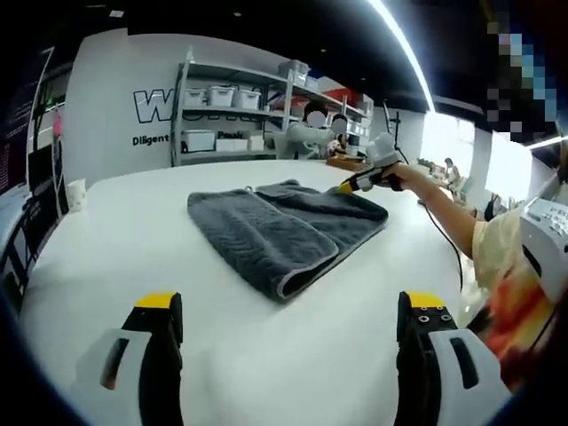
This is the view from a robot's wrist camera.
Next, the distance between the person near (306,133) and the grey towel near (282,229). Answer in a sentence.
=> A string stretched from the person near (306,133) to the grey towel near (282,229) would measure 147.6 cm.
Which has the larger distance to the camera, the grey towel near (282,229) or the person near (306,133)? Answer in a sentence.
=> Comparing how far the grey towel near (282,229) and the person near (306,133) are from the camera, the farther is the person.
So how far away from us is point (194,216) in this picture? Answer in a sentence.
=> The camera is separated from point (194,216) by 34.6 cm.
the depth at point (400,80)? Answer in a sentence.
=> Relative to the camera, point (400,80) sits at a depth of 304.0 cm.
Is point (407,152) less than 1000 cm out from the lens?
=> yes
